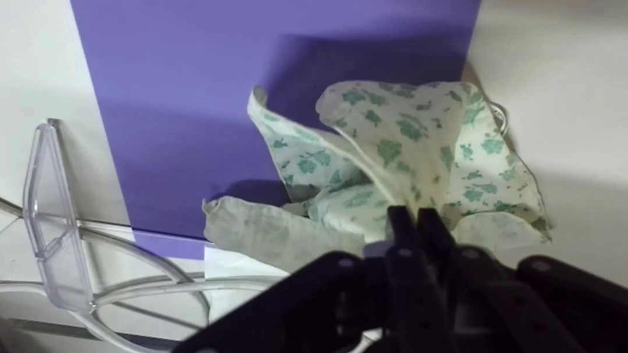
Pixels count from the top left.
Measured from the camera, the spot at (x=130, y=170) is 36.7 centimetres away.
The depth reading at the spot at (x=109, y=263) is 43.2 centimetres.
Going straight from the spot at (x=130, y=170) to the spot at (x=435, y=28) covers 26.6 centimetres.
